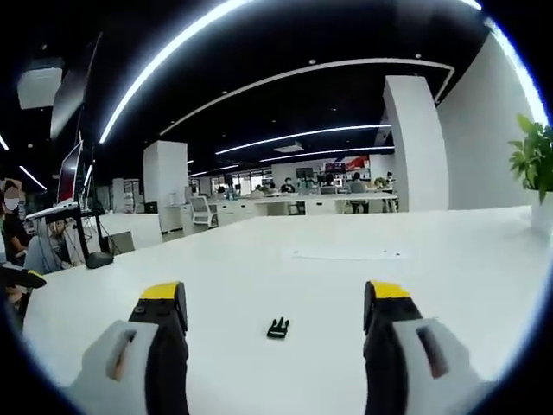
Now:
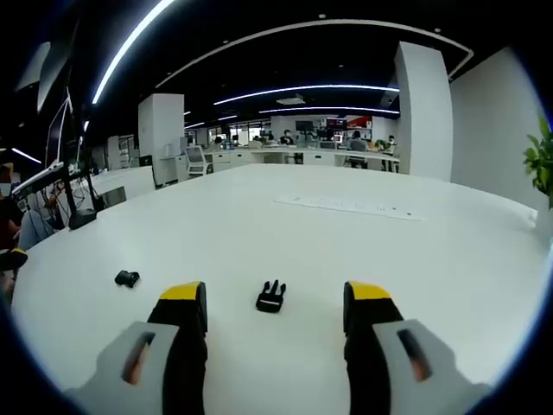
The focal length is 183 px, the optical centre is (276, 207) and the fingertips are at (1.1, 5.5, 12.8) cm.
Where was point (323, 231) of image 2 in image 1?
[320, 280]
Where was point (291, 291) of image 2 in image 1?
[293, 325]
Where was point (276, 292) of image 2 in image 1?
[281, 326]
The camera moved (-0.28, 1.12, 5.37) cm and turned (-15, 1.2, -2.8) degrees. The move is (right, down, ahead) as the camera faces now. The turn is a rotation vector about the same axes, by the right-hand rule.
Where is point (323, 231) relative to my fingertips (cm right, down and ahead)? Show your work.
Match in image 1: (320, 280)
Lens distortion: too large to triangulate
Estimated depth ≈ 24.2 cm
Right of the camera ≈ 6.5 cm
Down from the camera ≈ 3.3 cm
From the fingertips = (right, down, depth) − fingertips = (6.5, 3.3, 24.2) − (1.1, 5.5, 12.8) = (5.4, -2.2, 11.4) cm
Would closing now pinch that exact spot? no
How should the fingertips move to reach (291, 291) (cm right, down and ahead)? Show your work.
Match in image 1: (293, 325)
Lens distortion: too large to triangulate
Estimated depth ≈ 14.3 cm
Right of the camera ≈ 1.3 cm
Down from the camera ≈ 7.2 cm
From the fingertips = (right, down, depth) − fingertips = (1.3, 7.2, 14.3) − (1.1, 5.5, 12.8) = (0.2, 1.7, 1.5) cm
Would closing now pinch that exact spot? no
